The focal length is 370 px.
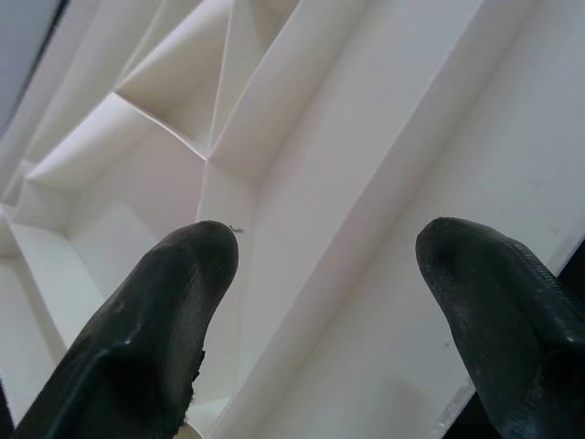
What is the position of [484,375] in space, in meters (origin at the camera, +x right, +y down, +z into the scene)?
(0.038, 0.031, 0.074)

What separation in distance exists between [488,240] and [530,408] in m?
0.031

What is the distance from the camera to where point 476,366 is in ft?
0.252

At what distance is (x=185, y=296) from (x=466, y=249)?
0.059m

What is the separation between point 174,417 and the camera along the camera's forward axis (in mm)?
66

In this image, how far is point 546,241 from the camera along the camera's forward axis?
9.3 centimetres

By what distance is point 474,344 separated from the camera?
0.254ft

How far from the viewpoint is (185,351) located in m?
0.069

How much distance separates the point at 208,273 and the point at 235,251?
2.3 cm

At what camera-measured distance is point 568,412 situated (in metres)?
0.056

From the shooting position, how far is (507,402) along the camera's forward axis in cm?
6.7

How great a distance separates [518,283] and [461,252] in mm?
19

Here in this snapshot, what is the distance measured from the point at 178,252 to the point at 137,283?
1.0cm

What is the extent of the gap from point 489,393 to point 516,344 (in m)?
0.016

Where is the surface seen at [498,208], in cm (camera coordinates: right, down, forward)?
(5.3, -0.3, 9.6)

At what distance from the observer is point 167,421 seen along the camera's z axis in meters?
0.064

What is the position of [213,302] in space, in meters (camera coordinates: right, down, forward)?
(-0.020, 0.020, 0.089)

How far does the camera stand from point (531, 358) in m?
0.060
